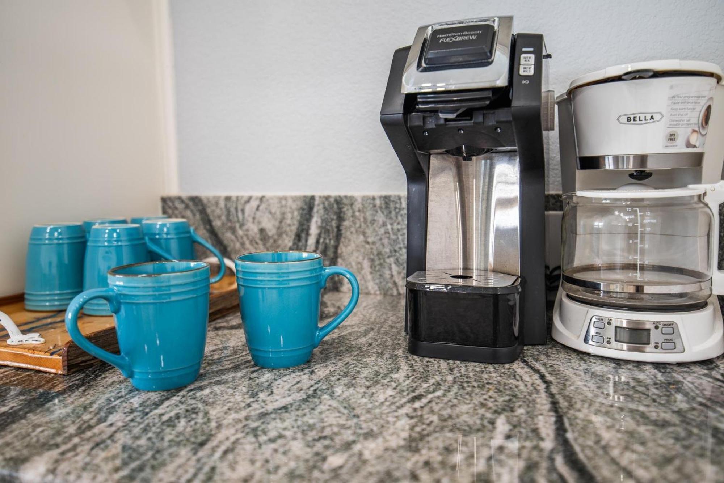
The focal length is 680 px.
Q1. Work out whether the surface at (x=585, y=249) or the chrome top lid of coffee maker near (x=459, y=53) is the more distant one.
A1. the surface at (x=585, y=249)

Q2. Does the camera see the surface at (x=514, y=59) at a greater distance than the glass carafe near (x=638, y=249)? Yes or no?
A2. no

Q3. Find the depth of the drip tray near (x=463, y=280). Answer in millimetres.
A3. 636mm

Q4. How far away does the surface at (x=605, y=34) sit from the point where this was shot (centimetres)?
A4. 76.3cm

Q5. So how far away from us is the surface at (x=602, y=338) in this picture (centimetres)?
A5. 62.6cm

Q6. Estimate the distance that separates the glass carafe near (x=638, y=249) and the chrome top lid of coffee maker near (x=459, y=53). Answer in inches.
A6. 11.4in

